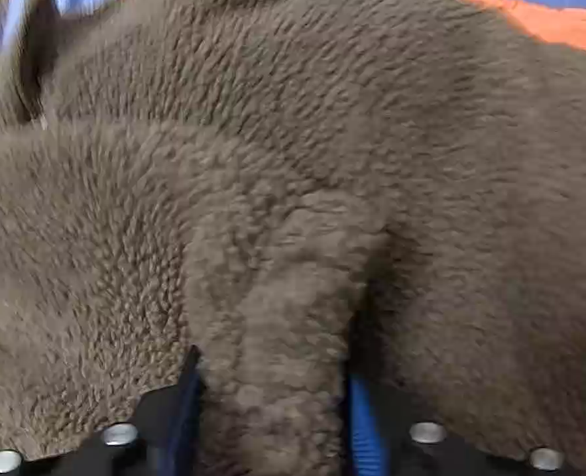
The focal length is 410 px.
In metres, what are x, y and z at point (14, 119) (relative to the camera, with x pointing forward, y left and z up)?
(0.182, 0.152, 0.067)

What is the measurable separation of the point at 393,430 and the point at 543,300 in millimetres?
73

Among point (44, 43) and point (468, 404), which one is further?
point (44, 43)

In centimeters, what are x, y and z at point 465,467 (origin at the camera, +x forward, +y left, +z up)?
(6.7, -3.5, -4.5)

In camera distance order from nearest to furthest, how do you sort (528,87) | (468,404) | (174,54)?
(468,404) < (528,87) < (174,54)

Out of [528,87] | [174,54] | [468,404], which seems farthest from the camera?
[174,54]

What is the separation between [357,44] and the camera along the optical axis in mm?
153

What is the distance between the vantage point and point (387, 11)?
154 mm

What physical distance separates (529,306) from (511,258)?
0.058ft

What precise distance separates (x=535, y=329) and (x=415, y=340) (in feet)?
0.14

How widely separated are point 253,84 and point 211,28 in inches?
1.51

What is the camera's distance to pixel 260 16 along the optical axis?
164mm

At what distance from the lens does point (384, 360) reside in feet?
0.42

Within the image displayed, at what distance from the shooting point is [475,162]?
14.0 centimetres

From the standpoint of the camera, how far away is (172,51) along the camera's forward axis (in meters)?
0.17

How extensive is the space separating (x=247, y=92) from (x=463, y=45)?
3.64 inches

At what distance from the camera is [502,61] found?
14.3 cm

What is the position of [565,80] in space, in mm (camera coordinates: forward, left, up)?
(131, -110, 65)

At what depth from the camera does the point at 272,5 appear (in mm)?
168

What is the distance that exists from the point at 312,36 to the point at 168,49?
0.07m

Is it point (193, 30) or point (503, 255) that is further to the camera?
point (193, 30)

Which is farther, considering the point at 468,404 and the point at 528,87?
the point at 528,87

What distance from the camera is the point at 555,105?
13.0 cm
